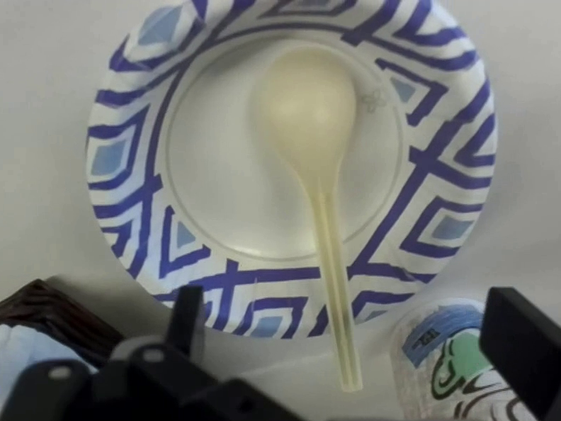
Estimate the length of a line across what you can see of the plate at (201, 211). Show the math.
Physical span ≈ 14.8 cm
Opposite edges: (86, 169), (492, 169)
Span in pixels = 492 − 86 = 406 px
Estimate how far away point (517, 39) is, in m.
0.197
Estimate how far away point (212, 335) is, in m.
0.280
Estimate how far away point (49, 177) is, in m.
0.227
